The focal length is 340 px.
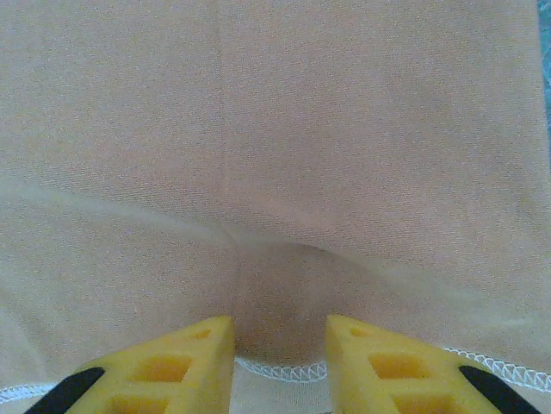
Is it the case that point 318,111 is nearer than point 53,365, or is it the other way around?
point 318,111

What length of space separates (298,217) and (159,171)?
45 millimetres

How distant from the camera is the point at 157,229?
107 mm

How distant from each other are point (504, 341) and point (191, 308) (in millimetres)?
107

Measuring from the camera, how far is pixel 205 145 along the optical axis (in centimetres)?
10.0

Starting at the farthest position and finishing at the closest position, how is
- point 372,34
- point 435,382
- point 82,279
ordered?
1. point 82,279
2. point 372,34
3. point 435,382

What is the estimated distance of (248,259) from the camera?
0.109 meters

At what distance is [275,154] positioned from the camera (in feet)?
0.330

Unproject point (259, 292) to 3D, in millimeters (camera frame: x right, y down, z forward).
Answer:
(-6, 29, 112)

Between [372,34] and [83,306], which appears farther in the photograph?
[83,306]

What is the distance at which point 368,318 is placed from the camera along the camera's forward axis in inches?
4.44

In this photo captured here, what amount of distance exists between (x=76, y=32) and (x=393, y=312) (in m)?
0.129

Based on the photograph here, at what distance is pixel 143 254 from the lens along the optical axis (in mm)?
110

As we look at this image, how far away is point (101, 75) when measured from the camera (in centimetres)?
9.6

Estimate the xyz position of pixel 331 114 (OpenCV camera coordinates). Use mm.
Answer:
(15, -26, 97)

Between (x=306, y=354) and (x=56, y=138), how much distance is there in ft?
0.346

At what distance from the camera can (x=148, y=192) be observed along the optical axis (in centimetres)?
10.4

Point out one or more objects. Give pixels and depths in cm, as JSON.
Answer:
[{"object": "white-stitched hem", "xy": [280, 373], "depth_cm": 11.5}]
